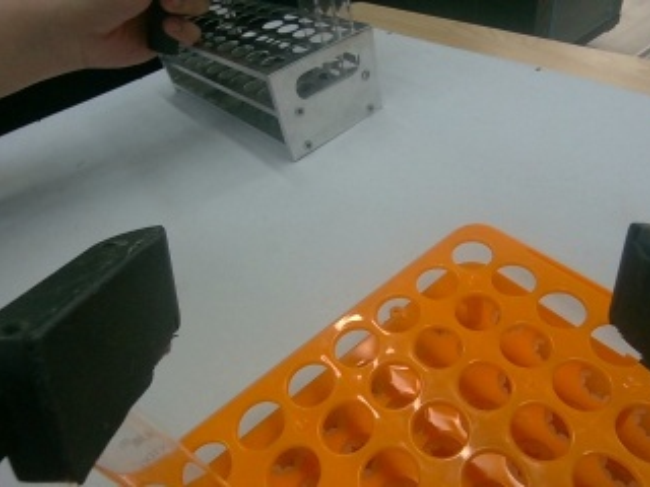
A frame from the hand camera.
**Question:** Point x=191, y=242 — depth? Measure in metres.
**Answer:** 0.320 m or so.

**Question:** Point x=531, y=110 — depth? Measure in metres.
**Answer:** 0.346 m or so.

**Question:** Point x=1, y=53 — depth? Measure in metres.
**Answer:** 0.316 m or so.

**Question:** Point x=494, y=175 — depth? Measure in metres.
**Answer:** 0.299 m or so.

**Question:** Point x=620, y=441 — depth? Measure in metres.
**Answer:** 0.131 m or so.

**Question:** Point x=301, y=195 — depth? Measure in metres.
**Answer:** 0.331 m or so.

